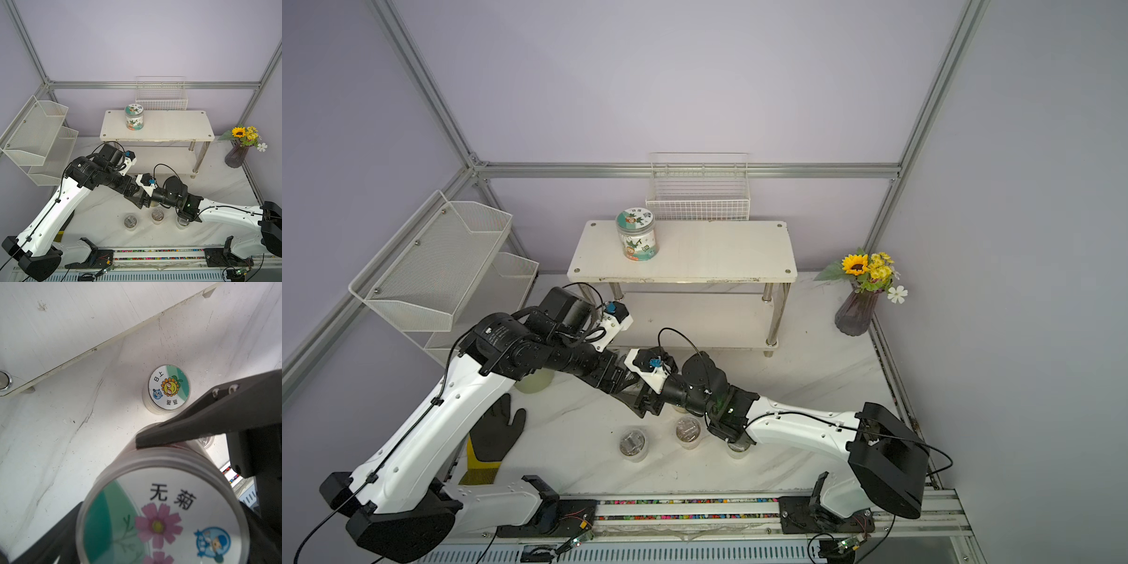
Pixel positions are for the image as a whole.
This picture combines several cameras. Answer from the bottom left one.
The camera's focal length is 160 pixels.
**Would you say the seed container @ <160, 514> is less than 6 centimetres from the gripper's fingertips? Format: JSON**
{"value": true}

